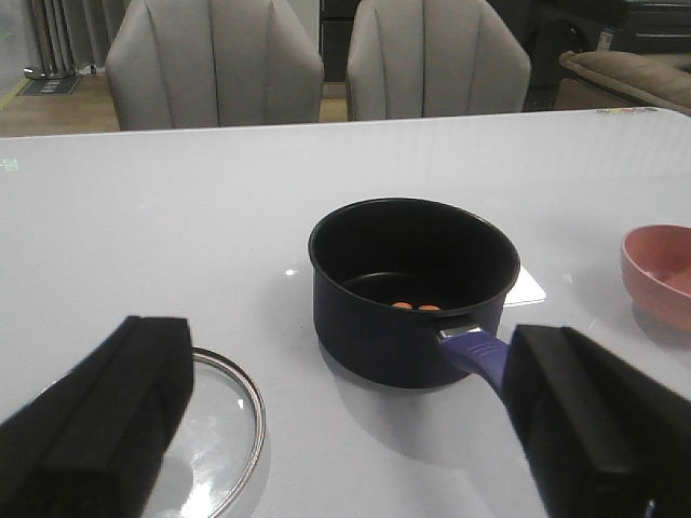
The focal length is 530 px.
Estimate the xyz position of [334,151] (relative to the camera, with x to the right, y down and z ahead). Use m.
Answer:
(-0.019, -0.129, 0.818)

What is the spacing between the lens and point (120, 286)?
0.51m

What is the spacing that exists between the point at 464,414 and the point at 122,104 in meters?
1.03

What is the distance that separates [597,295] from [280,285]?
314mm

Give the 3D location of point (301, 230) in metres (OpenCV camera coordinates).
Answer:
(-0.052, -0.005, 0.611)

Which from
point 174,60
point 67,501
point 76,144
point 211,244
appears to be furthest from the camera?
point 174,60

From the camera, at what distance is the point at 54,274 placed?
0.52 meters

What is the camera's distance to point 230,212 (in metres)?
0.64

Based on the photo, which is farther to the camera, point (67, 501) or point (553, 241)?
point (553, 241)

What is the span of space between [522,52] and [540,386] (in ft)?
4.50

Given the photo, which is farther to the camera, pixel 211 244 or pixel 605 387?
pixel 211 244

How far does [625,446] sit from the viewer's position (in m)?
0.07

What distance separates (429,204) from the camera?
481 millimetres

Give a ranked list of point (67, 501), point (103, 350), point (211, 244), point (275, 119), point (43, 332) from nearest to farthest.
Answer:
1. point (67, 501)
2. point (103, 350)
3. point (43, 332)
4. point (211, 244)
5. point (275, 119)

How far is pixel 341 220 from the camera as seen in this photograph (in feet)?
1.58

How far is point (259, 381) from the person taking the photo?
1.367 feet

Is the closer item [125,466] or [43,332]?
[125,466]

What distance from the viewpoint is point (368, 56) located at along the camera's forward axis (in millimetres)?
1256

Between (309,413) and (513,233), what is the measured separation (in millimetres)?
351

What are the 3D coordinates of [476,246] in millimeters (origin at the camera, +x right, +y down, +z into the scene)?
(114, 10, 464)

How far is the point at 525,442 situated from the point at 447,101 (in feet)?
4.52

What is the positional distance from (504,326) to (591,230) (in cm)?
23.7

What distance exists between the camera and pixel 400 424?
0.39 meters
